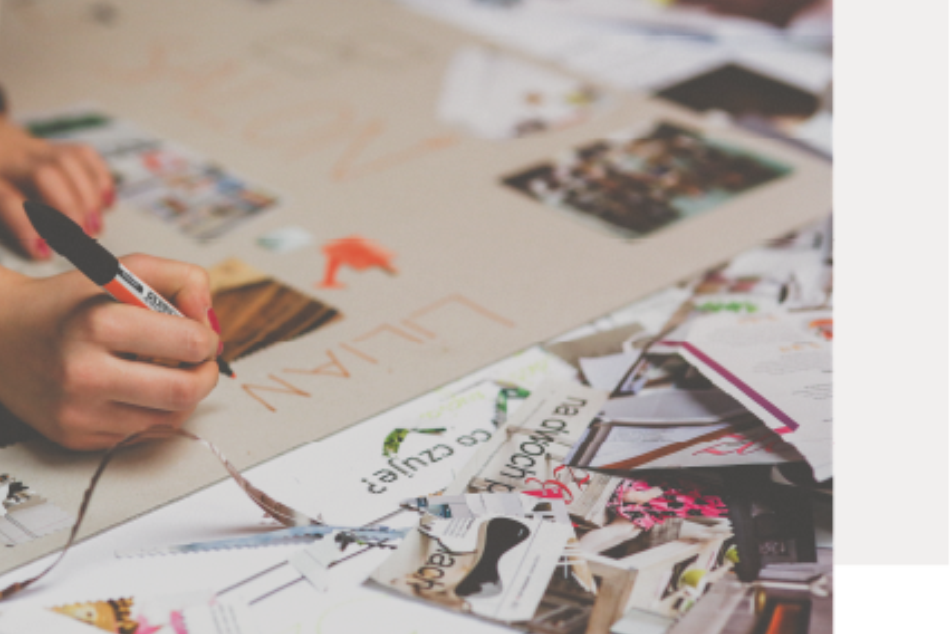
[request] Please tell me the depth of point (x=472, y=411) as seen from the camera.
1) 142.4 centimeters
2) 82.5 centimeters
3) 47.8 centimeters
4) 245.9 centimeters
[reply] 2)
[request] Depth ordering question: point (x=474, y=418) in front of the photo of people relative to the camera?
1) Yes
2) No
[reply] 1)
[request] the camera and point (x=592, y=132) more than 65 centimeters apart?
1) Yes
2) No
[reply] 1)
